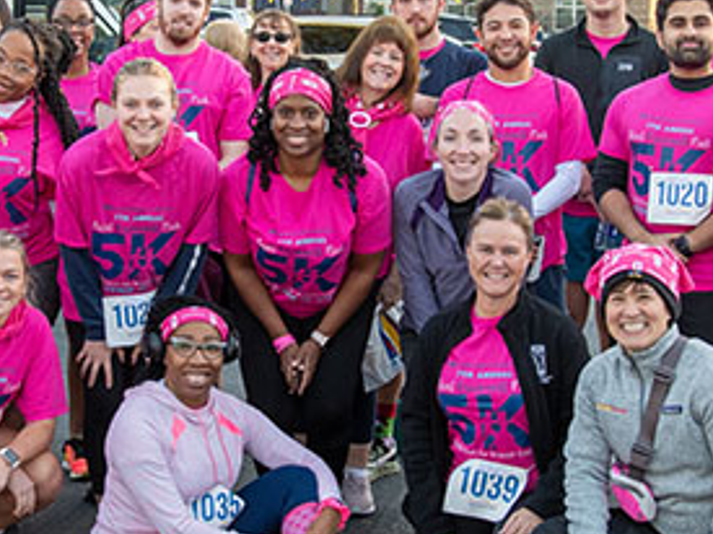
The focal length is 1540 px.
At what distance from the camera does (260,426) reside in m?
5.15

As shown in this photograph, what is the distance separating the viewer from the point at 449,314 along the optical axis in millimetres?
4926

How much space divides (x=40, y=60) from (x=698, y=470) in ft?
9.54

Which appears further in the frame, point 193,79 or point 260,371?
point 193,79

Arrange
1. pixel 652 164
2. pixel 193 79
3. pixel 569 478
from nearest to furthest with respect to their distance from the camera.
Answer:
pixel 569 478 → pixel 652 164 → pixel 193 79

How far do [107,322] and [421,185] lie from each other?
1.22 m

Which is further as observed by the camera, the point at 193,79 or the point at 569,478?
the point at 193,79

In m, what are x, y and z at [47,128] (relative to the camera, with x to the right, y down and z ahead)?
(-1.15, -0.52, 5.87)

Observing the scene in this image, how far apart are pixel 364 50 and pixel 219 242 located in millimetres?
1009

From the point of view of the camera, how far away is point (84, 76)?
6.52 m

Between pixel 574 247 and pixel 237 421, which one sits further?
pixel 574 247

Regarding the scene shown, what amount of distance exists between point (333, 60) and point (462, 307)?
1687 centimetres

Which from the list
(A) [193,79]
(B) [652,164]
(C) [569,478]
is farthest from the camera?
(A) [193,79]

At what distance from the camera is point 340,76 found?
20.3ft

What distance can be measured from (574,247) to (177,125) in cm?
190

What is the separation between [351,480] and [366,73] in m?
1.59

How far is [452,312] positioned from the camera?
4930 mm

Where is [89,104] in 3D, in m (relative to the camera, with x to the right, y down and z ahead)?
(-1.08, -0.66, 6.41)

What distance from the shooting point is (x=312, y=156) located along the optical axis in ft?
17.9

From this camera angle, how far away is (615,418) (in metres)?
4.37

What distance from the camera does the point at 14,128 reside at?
19.0 feet

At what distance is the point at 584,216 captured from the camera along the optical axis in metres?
6.47

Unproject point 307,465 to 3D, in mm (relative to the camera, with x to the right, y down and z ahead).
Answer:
(-161, 652, 5082)
